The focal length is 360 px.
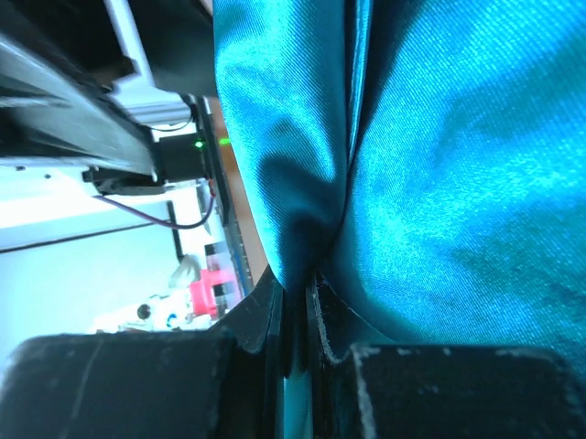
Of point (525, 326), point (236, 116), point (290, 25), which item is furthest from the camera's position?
point (236, 116)

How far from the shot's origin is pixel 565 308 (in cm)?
5.3

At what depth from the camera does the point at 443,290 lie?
0.08 metres

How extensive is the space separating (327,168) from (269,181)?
0.056 feet

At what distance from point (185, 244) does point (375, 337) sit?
253.1 cm

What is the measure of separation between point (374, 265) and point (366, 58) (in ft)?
0.18

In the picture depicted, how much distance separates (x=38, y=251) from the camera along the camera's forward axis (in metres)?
2.41

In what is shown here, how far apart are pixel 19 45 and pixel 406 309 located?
13.9 centimetres

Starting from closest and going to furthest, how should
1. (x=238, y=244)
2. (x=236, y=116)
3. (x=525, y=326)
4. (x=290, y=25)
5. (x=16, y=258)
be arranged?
(x=525, y=326) < (x=290, y=25) < (x=236, y=116) < (x=238, y=244) < (x=16, y=258)

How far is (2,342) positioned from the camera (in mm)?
2210

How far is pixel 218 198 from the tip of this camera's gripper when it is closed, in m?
0.35

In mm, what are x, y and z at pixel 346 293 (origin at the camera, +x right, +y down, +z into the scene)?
(16, 24, 126)

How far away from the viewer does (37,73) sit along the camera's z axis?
11.6 cm

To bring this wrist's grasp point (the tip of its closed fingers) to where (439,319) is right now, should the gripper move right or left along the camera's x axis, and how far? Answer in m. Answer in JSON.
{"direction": "right", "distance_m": 0.034}

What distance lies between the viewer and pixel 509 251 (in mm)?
62

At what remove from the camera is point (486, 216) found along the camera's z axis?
65 millimetres

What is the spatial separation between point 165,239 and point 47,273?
78.4 centimetres

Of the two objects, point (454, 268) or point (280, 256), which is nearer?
point (454, 268)

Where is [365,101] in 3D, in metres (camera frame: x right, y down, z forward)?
(0.017, -0.032, 0.093)

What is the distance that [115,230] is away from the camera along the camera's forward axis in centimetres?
252.6

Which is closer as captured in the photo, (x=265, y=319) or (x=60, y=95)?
(x=265, y=319)

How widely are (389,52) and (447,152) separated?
28mm

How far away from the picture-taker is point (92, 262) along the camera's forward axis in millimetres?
2441

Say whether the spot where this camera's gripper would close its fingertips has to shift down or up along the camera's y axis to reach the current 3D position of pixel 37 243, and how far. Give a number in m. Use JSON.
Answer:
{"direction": "down", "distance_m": 0.107}

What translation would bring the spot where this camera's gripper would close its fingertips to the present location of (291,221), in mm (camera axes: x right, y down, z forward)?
(-1, -19, -40)

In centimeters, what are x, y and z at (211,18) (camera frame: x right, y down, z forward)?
(-3.9, -9.1, 15.7)

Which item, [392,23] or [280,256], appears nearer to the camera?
[392,23]
